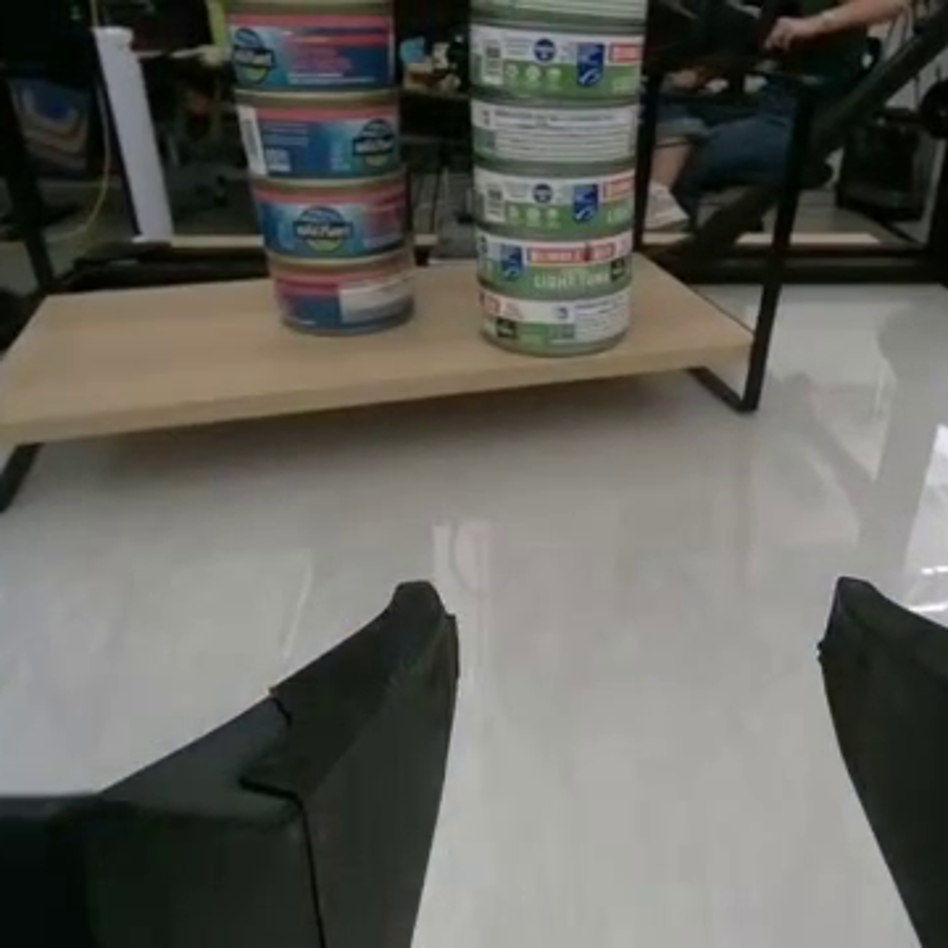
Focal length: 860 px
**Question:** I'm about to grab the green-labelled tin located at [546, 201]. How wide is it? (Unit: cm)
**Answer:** 3.4 centimeters

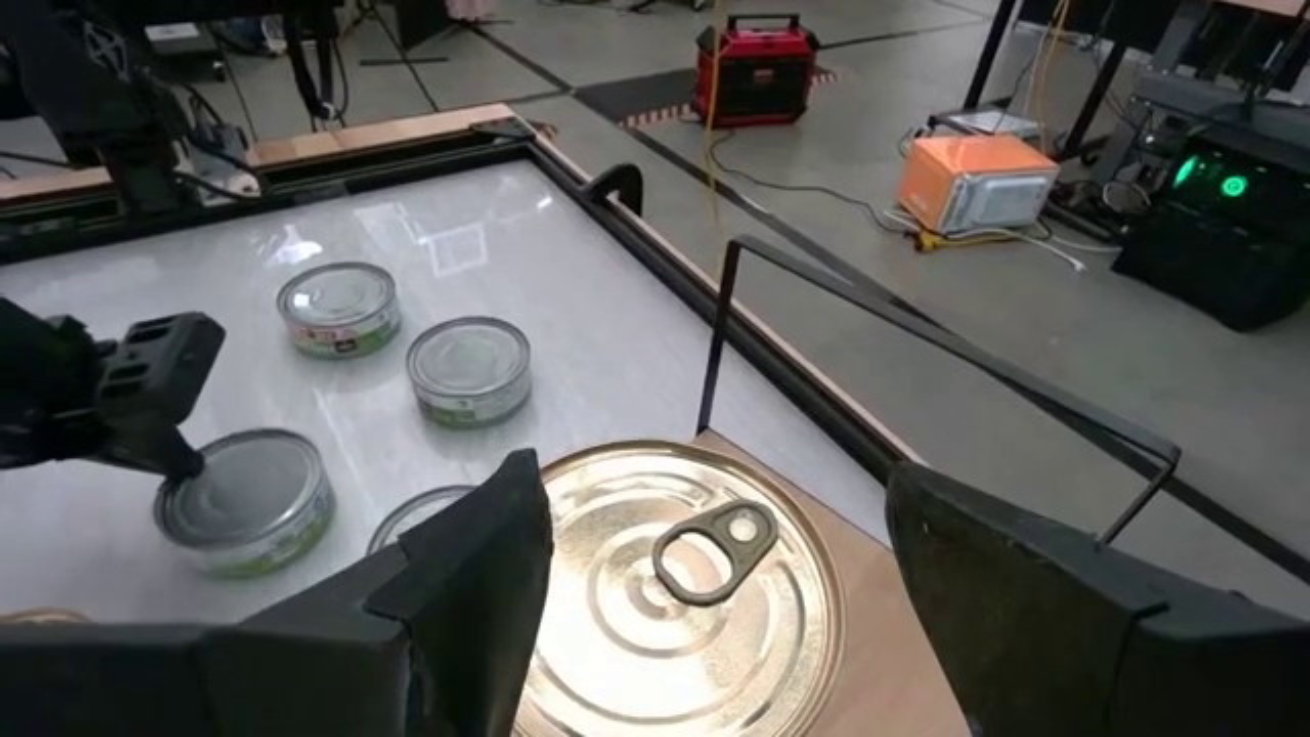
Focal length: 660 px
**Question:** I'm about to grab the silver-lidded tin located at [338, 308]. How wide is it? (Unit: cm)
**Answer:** 7.7 centimeters

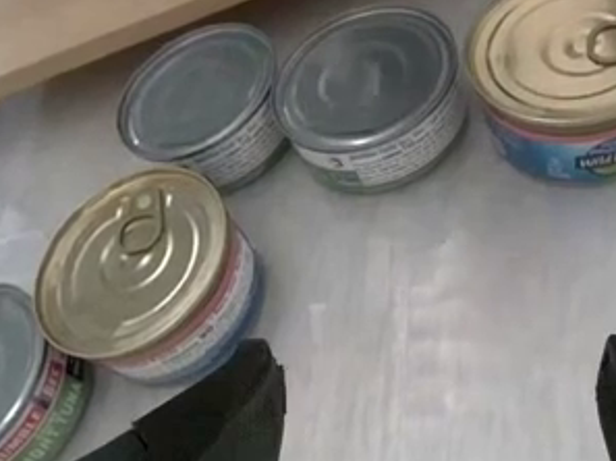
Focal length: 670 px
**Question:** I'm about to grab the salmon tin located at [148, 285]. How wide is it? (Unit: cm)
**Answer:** 9.1 centimeters

